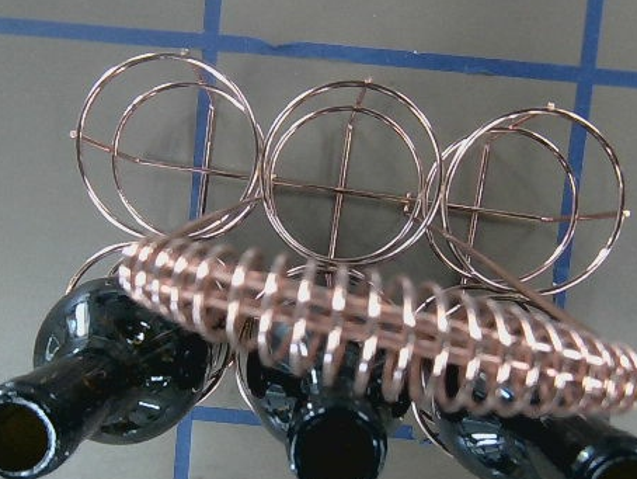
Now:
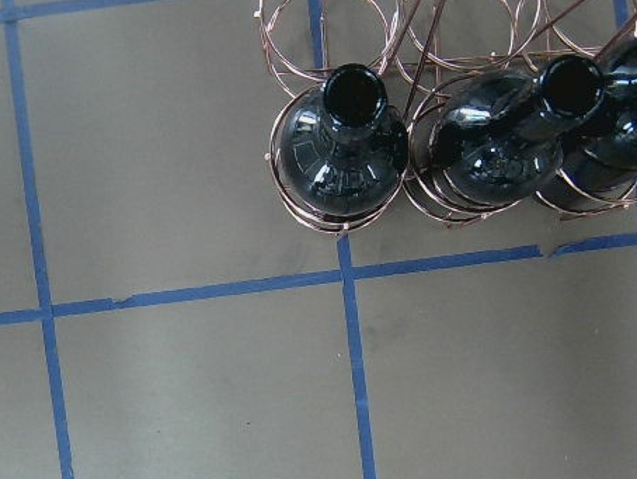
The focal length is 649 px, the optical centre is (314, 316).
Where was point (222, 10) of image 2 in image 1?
[93, 67]
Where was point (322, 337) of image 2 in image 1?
[142, 476]
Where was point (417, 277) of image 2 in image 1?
[265, 432]
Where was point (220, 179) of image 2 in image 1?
[56, 270]
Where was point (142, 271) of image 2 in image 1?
out of view
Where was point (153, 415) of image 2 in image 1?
out of view
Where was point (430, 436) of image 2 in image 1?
out of view
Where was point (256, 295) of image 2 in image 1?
hidden
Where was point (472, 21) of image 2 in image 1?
[392, 149]
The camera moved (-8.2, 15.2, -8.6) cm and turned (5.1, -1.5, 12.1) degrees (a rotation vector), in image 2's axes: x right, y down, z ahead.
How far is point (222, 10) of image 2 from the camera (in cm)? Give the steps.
In image 1: (93, 67)
Lens distortion: small
Corrected for the turn = (93, 67) rotated by (-5.1, 1.5, -12.1) degrees = (78, 180)
Parallax in y = 180 − 10 = 170 px
Pixels from centre = 180 − 316 = -136 px
Depth = (focal length × move down − pixels from centre × move ahead) ÷ parallax = (649 × 15.2 − (-136) × (-8.6)) ÷ 170 = (9864.8 − 1169.6) ÷ 170 = 8695.2 ÷ 170 = 51.1 cm
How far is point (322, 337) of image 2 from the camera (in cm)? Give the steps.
In image 1: (142, 476)
Lens distortion: small
Corrected for the turn = (142, 476) rotated by (-5.1, 1.5, -12.1) degrees = (200, 569)
Parallax in y = 569 − 337 = 232 px
Pixels from centre = 569 − 316 = 253 px
Depth = (focal length × move down − pixels from centre × move ahead) ÷ parallax = (649 × 15.2 − 253 × (-8.6)) ÷ 232 = (9864.8 − (-2175.8)) ÷ 232 = 12040.6 ÷ 232 = 51.9 cm
